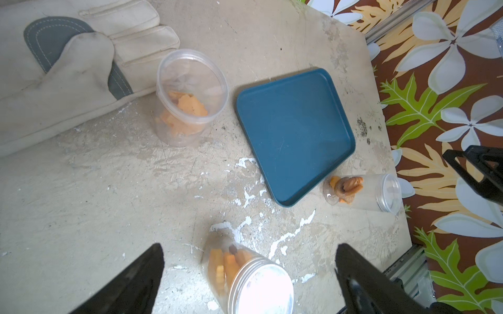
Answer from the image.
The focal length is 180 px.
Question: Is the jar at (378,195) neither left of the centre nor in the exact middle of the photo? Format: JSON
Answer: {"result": "yes"}

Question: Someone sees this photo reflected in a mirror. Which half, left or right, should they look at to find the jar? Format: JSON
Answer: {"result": "left"}

